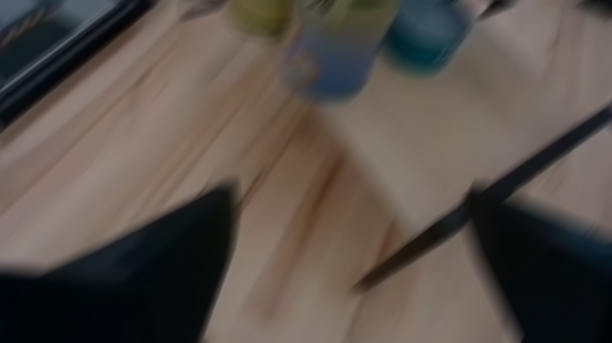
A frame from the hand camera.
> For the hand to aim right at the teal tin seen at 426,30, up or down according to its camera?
up
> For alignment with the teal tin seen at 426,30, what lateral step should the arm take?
6.9 cm to the right
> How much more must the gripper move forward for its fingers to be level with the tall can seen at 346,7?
11.2 cm
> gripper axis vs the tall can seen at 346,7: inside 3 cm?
nope
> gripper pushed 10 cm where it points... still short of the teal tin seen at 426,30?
yep
